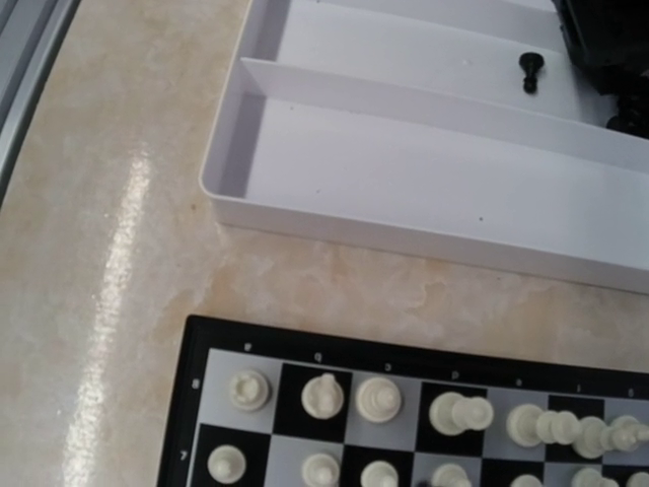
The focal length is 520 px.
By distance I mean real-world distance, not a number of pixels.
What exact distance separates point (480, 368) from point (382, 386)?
0.05 m

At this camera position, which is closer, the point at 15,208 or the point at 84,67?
the point at 15,208

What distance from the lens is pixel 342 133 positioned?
281 millimetres

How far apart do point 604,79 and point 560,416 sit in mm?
206

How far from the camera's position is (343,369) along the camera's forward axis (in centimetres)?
22.6

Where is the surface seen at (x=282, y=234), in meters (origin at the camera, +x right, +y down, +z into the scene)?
(-0.019, -0.005, 0.261)

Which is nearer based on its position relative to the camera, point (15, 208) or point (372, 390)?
point (372, 390)

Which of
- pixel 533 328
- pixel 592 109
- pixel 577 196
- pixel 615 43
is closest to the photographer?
pixel 615 43

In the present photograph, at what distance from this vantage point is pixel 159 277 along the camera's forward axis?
25.0 cm

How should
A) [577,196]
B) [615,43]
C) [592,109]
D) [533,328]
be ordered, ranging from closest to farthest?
[615,43]
[533,328]
[577,196]
[592,109]

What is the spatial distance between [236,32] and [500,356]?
23.9 centimetres

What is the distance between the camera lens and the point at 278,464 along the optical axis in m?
0.21

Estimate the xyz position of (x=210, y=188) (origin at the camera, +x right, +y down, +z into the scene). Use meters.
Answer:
(-0.052, -0.026, 0.243)

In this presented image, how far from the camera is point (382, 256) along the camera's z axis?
0.26 metres

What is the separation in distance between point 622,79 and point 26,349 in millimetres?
366

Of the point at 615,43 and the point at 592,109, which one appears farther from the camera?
the point at 592,109

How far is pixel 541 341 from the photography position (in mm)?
253

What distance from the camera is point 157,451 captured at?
22.4 centimetres

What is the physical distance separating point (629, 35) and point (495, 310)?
149mm

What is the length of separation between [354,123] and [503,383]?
15.7 centimetres

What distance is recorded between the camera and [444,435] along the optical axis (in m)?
0.22

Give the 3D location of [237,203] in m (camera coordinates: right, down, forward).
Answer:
(-0.037, -0.018, 0.230)

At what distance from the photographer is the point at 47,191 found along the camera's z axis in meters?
0.26
